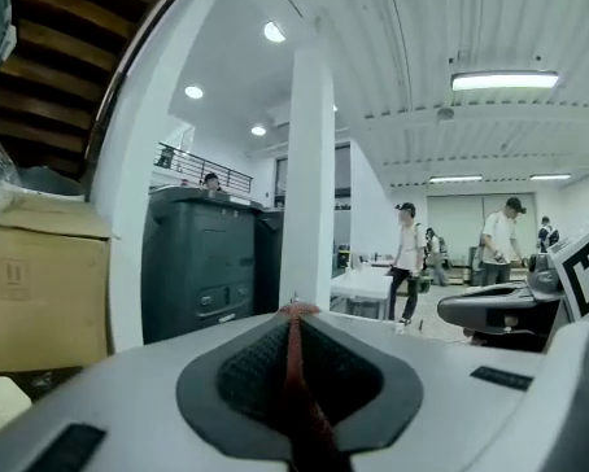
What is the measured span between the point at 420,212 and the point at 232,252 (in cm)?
553.8

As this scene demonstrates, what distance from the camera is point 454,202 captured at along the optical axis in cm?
461.9

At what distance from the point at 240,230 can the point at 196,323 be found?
492 mm

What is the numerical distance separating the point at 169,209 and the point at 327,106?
115.9 cm

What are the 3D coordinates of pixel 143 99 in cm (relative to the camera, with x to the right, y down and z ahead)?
(-50.0, -43.6, 45.2)

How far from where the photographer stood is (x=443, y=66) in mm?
1287

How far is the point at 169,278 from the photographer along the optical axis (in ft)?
2.41

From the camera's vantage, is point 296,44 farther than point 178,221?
Yes

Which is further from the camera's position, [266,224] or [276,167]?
[276,167]

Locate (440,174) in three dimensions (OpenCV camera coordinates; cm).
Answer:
(333.4, -132.6, 372.7)

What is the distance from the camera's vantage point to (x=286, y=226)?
45.70 inches

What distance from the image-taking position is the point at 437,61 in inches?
48.89

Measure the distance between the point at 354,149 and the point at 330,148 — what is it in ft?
17.48

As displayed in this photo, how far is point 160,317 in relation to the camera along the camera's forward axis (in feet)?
2.37

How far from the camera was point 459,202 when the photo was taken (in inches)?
179.19

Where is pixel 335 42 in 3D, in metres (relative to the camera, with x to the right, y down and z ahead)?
(0.376, -1.711, 1.240)

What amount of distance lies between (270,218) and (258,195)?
5.83m

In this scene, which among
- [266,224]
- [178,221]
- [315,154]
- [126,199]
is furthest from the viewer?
[266,224]

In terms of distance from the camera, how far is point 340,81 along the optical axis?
1.65m

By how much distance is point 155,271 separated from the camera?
2.454 feet

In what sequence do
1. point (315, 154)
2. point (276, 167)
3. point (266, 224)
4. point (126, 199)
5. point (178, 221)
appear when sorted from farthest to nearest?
point (276, 167) → point (266, 224) → point (315, 154) → point (178, 221) → point (126, 199)

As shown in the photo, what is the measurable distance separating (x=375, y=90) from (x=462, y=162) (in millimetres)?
2998
